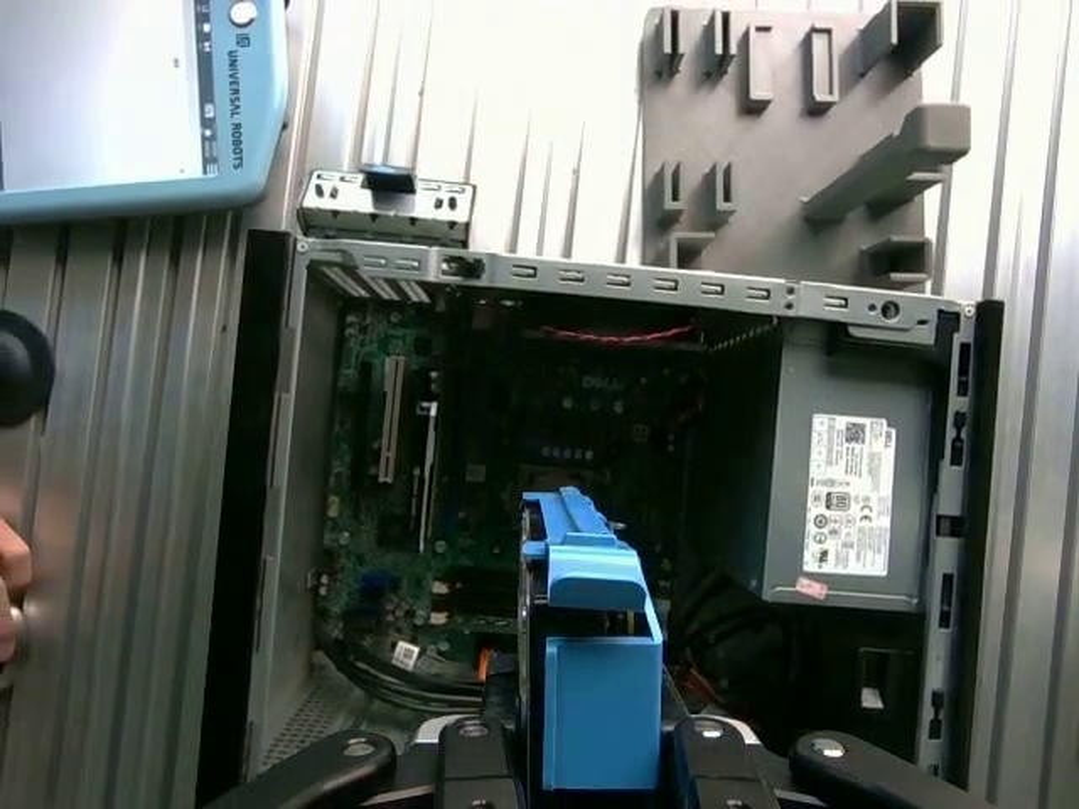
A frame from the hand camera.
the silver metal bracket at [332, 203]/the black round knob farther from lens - The black round knob
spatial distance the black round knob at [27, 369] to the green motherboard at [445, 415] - 308 millimeters
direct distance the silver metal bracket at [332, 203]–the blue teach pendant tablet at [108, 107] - 231 millimeters
